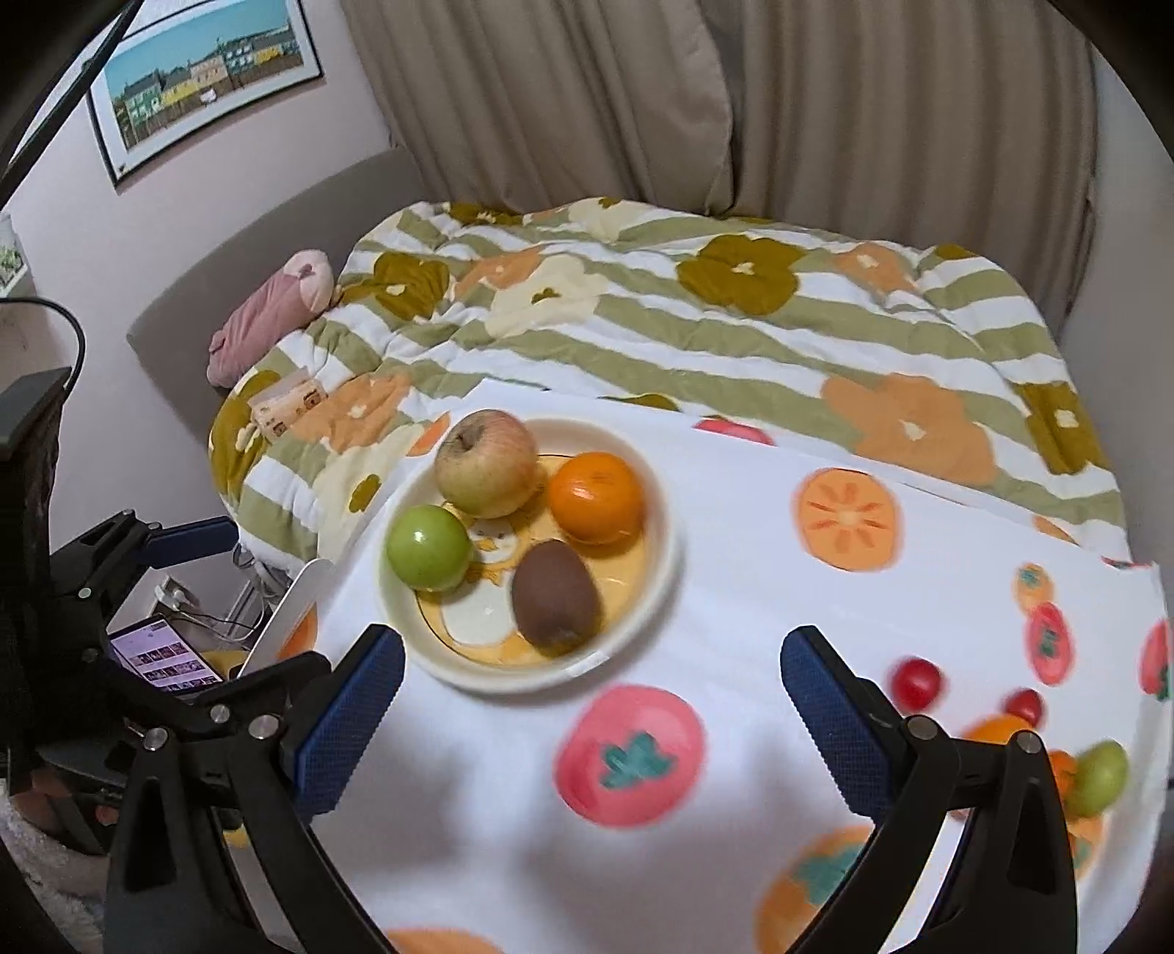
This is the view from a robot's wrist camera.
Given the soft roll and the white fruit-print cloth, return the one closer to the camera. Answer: the white fruit-print cloth
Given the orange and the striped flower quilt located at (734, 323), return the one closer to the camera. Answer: the orange
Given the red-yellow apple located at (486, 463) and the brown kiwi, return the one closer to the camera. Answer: the brown kiwi
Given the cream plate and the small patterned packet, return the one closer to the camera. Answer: the cream plate
